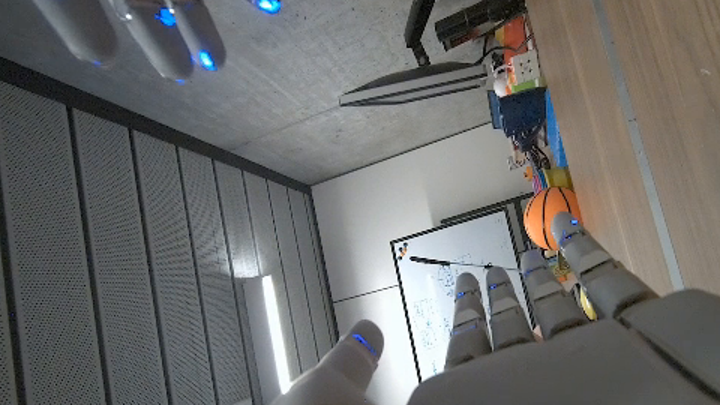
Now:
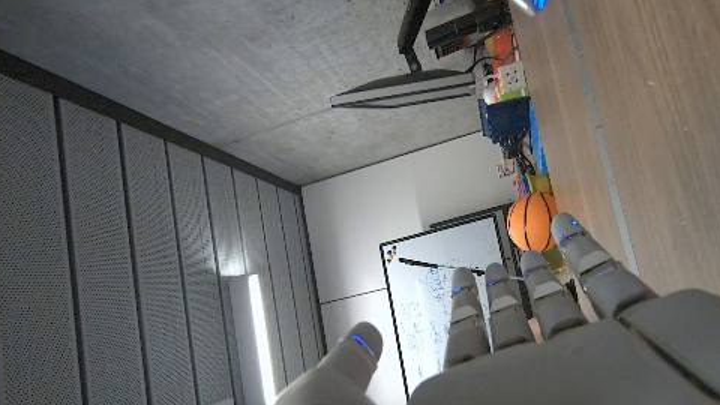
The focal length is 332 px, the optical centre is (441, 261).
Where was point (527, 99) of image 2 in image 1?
[542, 90]
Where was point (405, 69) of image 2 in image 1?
[413, 63]
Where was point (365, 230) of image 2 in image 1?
[375, 227]
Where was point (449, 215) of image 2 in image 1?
[459, 210]
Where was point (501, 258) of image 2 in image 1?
[513, 253]
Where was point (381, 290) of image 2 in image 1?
[394, 287]
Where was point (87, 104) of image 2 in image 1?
[100, 112]
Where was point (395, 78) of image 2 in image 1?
[403, 74]
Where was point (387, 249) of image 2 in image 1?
[398, 246]
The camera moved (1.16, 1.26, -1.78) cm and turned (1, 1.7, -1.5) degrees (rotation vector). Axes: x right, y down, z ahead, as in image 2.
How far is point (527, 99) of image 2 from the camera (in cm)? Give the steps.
Match in image 1: (542, 90)
Lens distortion: small, but non-square pixels can throw off triangulation
Depth ≈ 74.2 cm
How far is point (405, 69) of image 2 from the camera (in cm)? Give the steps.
Match in image 1: (413, 63)
Lens distortion: small, but non-square pixels can throw off triangulation
Depth ≈ 157.3 cm
